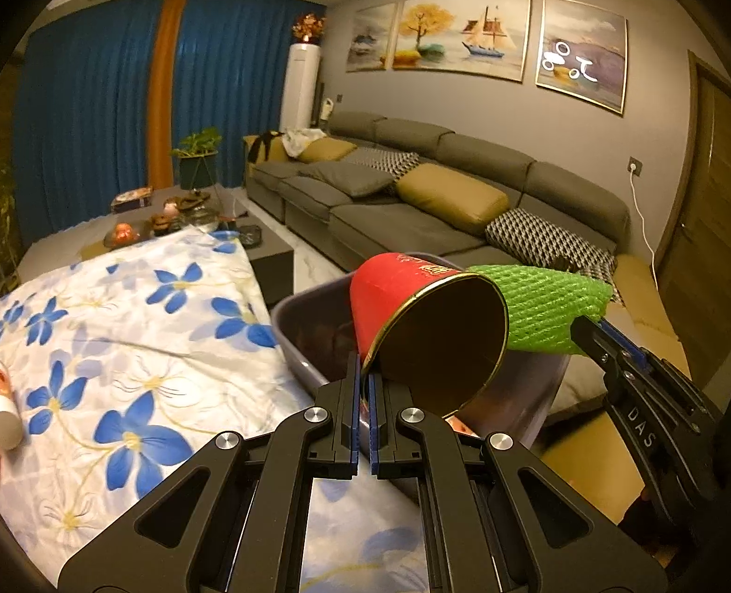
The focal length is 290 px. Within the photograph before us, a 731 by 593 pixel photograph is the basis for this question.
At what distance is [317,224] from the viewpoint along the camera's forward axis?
1606mm

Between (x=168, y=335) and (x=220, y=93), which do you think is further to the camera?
(x=220, y=93)

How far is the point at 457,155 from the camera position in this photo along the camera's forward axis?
1.60m

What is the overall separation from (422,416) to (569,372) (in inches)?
18.93

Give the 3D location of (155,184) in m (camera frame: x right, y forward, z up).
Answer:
(-2.127, 2.133, 1.124)

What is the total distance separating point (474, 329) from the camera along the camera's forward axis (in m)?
0.13

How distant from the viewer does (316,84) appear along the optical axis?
102.66 inches

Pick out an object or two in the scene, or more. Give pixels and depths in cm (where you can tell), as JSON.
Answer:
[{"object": "grey trash bin", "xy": [298, 329], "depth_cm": 26.8}, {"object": "red paper cup", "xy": [429, 334], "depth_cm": 15.3}, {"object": "green foam net sleeve", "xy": [545, 306]}, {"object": "small white-capped bottle", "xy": [4, 409]}]

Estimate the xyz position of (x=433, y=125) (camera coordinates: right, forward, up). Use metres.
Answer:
(0.495, 1.754, 1.236)

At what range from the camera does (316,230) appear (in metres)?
1.64

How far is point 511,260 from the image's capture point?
1194mm

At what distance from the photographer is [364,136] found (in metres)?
2.13

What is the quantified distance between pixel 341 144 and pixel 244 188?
42.16 inches

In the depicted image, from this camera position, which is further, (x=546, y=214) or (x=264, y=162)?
(x=264, y=162)

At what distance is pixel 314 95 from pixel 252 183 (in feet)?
4.58

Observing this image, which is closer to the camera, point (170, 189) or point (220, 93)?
point (170, 189)

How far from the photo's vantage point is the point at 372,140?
6.860ft

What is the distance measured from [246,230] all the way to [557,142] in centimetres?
175.9
